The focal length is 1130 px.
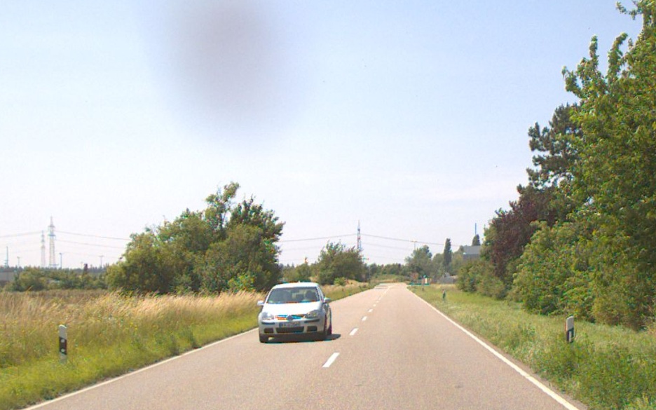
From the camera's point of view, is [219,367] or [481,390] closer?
[481,390]

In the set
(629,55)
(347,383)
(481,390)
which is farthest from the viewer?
(629,55)

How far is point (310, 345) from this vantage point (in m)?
27.7

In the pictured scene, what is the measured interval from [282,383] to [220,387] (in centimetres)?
92

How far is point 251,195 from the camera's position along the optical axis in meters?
69.0

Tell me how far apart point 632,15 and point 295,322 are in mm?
11361

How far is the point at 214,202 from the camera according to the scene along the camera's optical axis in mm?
68047

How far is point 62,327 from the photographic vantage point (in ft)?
79.2

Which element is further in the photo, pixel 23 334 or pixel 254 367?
pixel 23 334

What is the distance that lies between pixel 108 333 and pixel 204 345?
2.65 meters

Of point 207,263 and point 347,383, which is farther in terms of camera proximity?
point 207,263

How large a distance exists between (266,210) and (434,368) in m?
50.5

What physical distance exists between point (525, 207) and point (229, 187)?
17900mm

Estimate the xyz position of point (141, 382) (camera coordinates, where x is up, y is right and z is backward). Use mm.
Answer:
(-2805, -3072, -18960)

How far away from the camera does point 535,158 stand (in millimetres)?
62602

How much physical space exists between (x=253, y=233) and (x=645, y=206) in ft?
157

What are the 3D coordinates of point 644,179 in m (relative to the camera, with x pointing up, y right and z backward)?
(0.49, 6.12, -21.58)

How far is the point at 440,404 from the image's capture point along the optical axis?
555 inches

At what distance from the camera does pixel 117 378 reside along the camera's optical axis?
1990cm

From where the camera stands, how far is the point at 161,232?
7130cm

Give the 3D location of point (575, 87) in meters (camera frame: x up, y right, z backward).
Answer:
(2.23, 4.93, -22.37)

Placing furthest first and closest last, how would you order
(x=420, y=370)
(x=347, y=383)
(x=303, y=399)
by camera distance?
1. (x=420, y=370)
2. (x=347, y=383)
3. (x=303, y=399)

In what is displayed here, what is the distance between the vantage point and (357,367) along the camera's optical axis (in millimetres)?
20114
